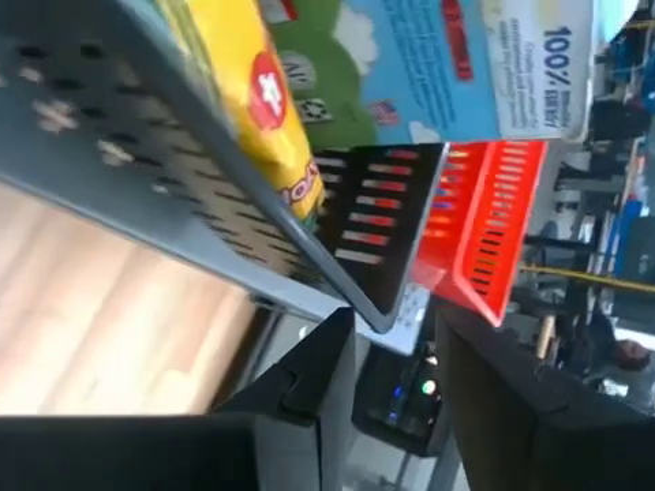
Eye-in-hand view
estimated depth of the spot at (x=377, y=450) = 277.0 centimeters
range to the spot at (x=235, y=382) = 39.8 centimeters
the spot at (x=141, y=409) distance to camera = 32.5 centimeters
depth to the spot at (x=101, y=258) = 28.4 centimeters
